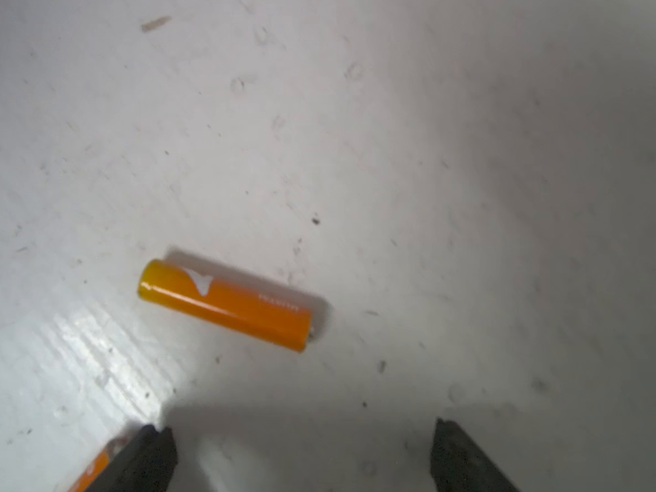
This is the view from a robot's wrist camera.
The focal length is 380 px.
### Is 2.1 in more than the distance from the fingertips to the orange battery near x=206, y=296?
Yes.

